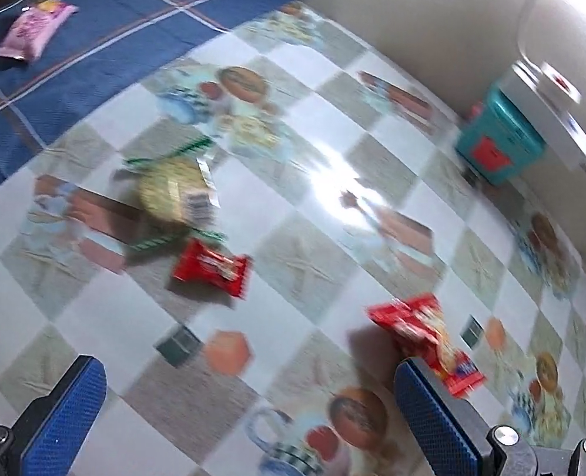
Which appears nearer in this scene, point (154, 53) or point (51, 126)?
point (51, 126)

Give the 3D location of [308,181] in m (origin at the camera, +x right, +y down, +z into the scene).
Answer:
(0.013, -0.046, 0.293)

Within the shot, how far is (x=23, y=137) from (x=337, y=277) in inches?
11.08

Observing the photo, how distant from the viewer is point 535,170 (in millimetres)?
387

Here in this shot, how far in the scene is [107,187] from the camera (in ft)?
0.785

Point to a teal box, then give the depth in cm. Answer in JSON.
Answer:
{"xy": [499, 146], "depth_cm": 32.9}

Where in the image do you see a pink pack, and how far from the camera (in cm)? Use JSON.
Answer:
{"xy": [35, 29], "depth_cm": 24.5}

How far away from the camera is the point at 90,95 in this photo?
265 millimetres

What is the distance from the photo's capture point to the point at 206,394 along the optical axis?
20.6cm

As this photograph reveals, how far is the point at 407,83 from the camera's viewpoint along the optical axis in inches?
15.57

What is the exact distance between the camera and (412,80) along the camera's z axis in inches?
15.96

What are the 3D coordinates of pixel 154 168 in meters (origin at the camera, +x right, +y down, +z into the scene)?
(-0.094, -0.049, 0.232)

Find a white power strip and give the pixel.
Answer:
(549, 108)

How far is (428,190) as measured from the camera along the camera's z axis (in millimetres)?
334

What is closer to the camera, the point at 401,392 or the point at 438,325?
the point at 401,392

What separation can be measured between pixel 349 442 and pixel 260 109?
27.9 centimetres

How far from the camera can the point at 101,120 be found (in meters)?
0.259

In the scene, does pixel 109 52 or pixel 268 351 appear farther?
pixel 109 52

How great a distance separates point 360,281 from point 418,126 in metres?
0.205

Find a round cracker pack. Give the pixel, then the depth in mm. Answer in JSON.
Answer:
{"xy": [173, 190], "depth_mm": 231}

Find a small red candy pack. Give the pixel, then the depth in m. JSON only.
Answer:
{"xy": [211, 270], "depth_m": 0.225}

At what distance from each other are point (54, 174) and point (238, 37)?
0.784ft
